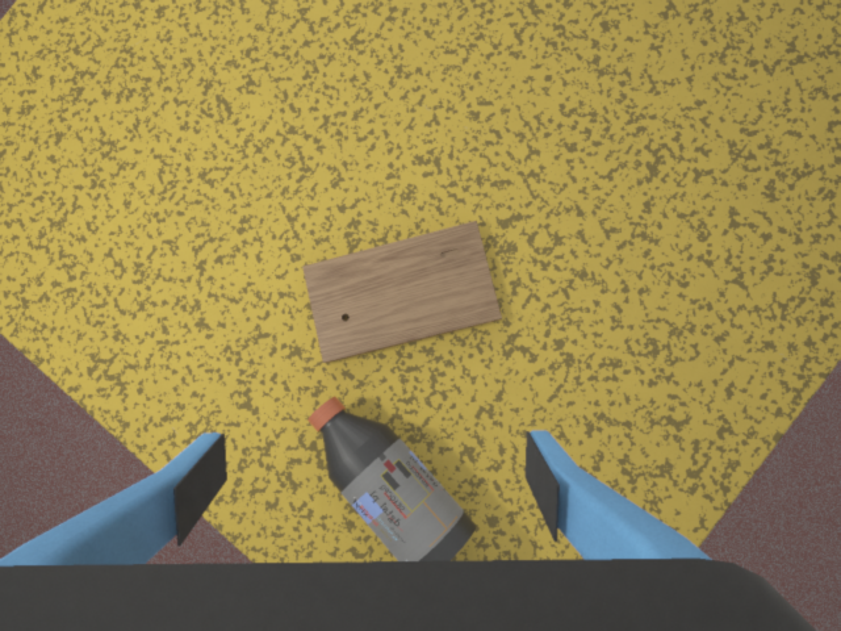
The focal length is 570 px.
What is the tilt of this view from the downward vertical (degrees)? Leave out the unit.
9
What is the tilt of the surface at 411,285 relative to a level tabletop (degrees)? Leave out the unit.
0
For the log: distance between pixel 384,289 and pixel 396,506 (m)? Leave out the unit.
0.18
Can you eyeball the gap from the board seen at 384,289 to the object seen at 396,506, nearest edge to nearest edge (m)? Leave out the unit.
0.04
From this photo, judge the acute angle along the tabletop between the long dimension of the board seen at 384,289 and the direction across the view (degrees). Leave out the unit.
13
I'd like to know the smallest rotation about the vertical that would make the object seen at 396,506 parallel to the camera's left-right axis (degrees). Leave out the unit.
47
